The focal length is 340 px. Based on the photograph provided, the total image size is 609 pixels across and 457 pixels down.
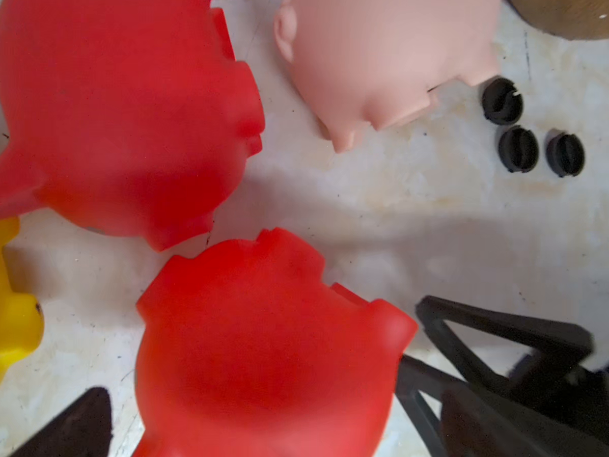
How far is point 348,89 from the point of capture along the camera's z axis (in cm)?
17.3

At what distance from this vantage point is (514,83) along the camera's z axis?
30.1 cm

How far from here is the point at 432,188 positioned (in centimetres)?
26.9

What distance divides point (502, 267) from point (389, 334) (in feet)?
0.64

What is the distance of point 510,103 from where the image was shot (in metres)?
0.29

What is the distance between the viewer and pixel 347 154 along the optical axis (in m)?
0.25

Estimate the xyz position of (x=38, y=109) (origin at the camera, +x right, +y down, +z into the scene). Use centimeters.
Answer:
(-9.0, -3.8, 10.6)

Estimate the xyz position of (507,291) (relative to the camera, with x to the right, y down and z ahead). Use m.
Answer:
(0.158, 0.045, 0.290)

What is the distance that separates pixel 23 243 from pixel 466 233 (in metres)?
0.30

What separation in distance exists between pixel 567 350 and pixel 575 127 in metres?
0.22

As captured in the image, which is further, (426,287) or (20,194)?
(426,287)

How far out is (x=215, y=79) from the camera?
0.12 metres

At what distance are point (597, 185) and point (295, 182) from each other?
0.923ft

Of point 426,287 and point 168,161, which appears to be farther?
point 426,287

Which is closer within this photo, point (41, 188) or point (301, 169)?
point (41, 188)

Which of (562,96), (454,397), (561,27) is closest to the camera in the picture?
(454,397)

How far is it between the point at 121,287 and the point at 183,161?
0.360ft

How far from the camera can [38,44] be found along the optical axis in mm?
104

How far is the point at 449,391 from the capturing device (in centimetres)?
9.8

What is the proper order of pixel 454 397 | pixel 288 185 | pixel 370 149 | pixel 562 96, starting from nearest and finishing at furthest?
pixel 454 397 < pixel 288 185 < pixel 370 149 < pixel 562 96

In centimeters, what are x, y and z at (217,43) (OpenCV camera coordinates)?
(-3.3, -6.6, 12.5)

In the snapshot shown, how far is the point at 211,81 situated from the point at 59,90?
0.165 ft

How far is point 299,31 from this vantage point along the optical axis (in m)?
0.17
